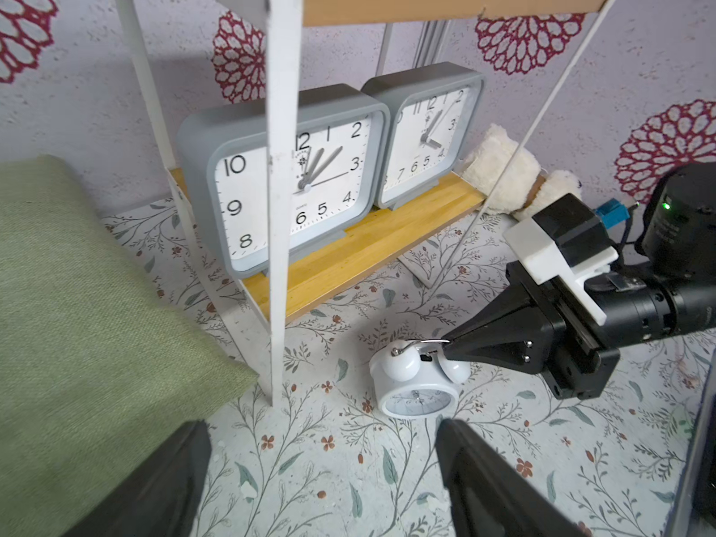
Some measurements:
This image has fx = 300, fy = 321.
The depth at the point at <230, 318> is 36.6 centimeters.
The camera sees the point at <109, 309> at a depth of 22.0 centimeters.
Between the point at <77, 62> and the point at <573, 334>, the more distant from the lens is the point at <77, 62>.
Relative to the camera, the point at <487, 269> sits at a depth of 52.6 centimeters.
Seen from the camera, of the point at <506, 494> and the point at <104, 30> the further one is the point at <104, 30>.
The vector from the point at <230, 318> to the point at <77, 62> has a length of 35.0 centimeters.
